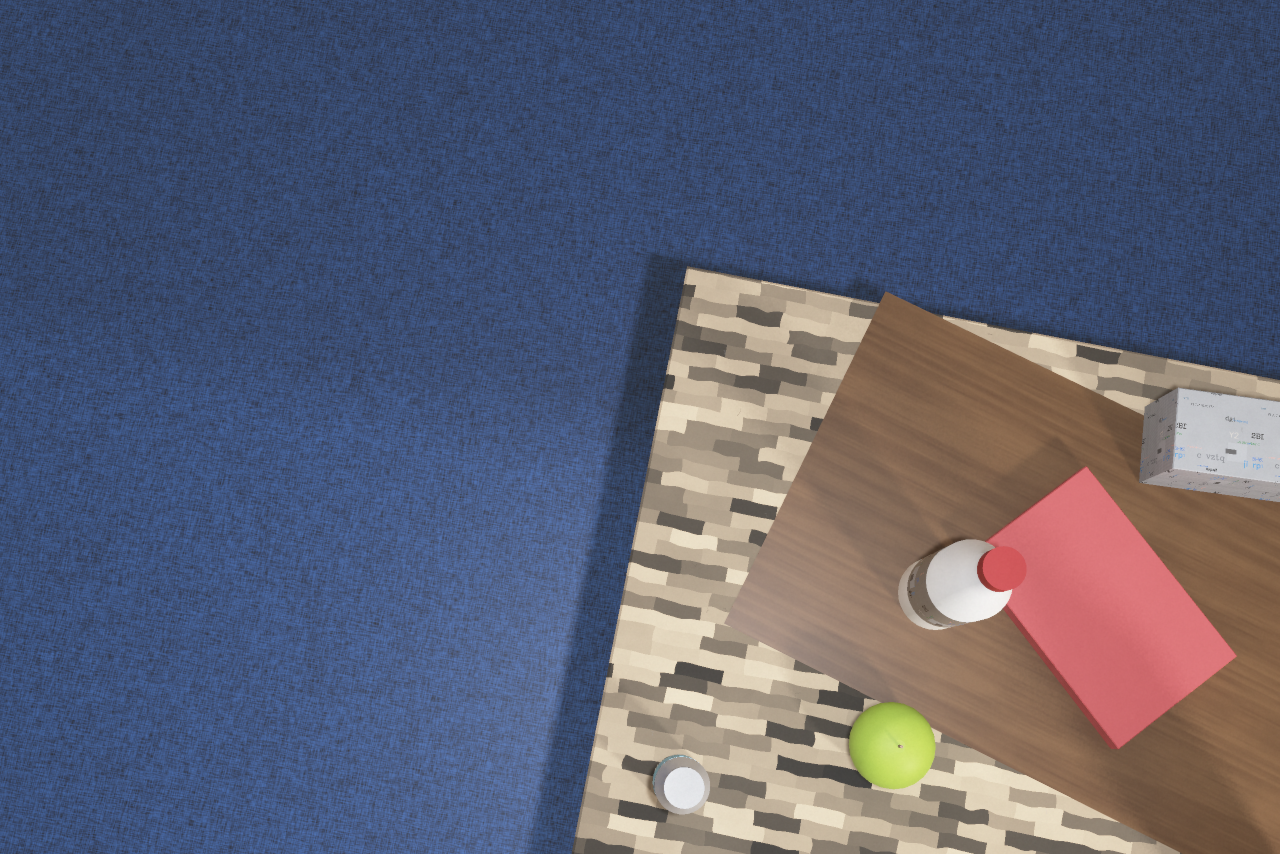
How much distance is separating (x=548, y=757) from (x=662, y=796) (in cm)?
73.9

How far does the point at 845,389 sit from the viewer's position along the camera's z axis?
127.3 cm

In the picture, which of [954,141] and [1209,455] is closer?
[1209,455]

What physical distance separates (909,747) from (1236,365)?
1027 mm

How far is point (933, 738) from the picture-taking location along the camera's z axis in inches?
46.32

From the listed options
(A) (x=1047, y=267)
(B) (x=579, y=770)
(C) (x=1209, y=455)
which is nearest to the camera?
(C) (x=1209, y=455)

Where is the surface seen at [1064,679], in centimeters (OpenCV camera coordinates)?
(34.4, 20.4, 121.1)

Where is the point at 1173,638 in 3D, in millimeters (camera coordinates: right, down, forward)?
(434, 172, 1217)

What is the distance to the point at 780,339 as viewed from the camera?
1281 mm

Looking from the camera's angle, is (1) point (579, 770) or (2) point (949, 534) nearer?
(2) point (949, 534)

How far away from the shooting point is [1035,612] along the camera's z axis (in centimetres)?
122.0

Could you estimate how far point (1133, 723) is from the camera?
1.204 meters

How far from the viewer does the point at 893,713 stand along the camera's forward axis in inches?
46.12

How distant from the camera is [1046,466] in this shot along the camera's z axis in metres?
1.264

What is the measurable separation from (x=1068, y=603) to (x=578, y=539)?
797 millimetres

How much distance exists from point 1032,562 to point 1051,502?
53 millimetres

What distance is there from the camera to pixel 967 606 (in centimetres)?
108.4
